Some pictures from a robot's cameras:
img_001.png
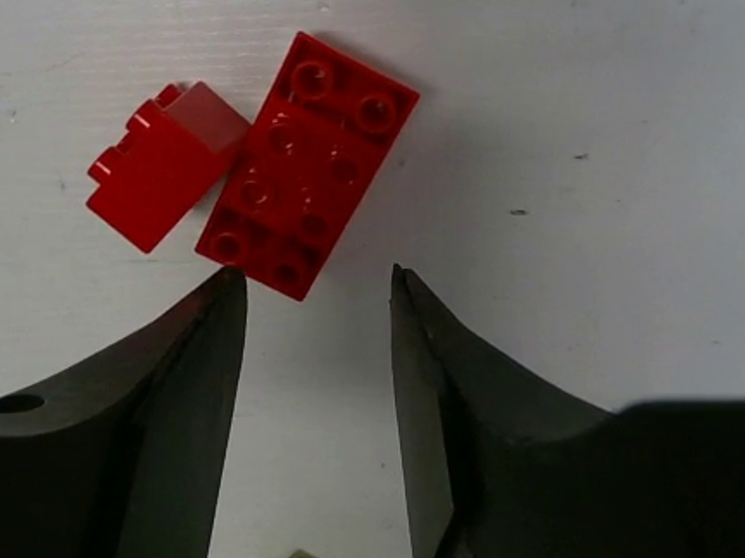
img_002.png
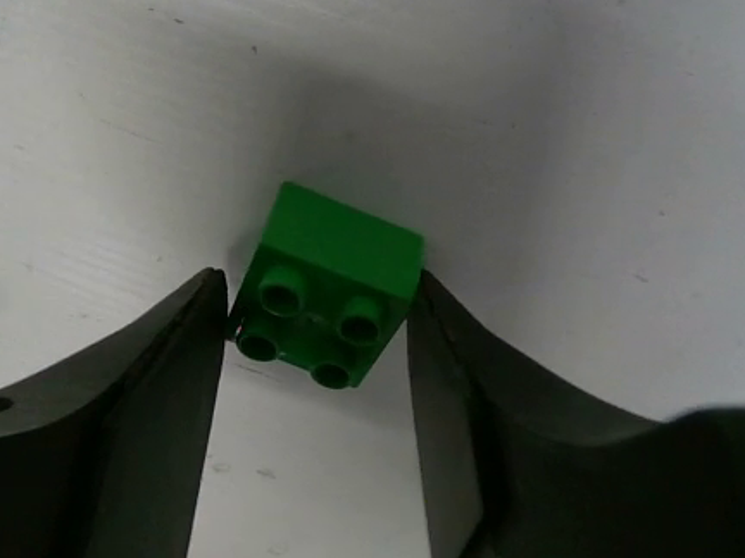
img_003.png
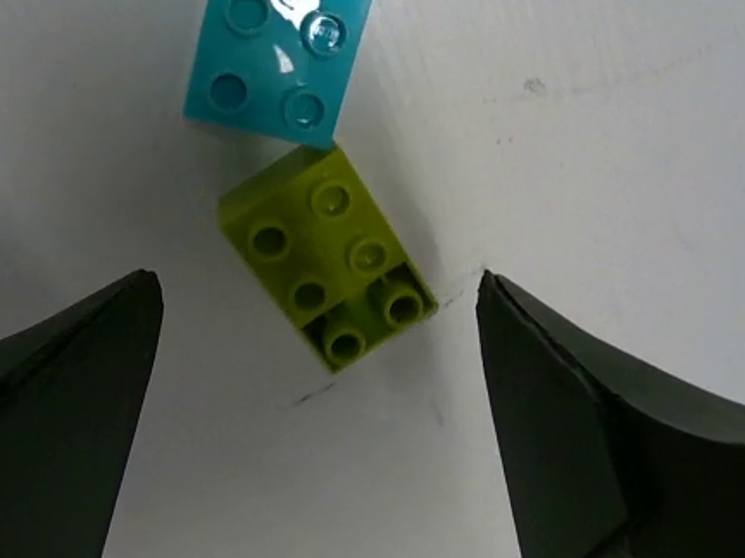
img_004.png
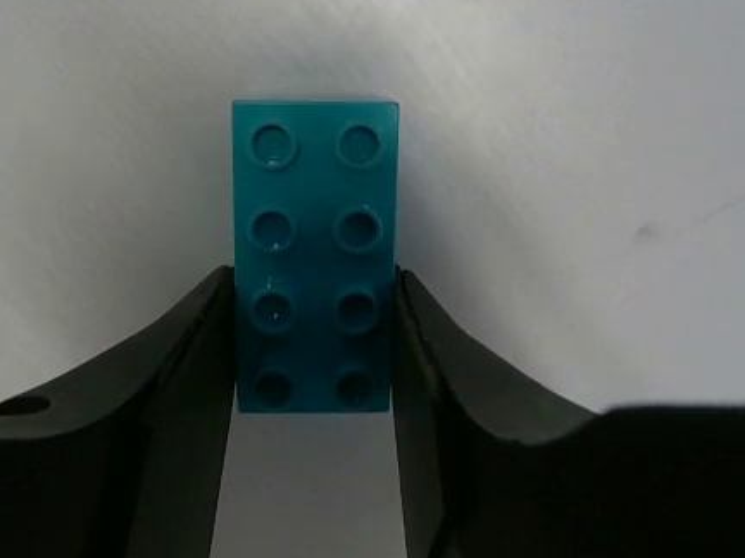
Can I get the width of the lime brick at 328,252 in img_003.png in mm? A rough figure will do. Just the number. 31
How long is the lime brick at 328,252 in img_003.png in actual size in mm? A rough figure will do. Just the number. 50
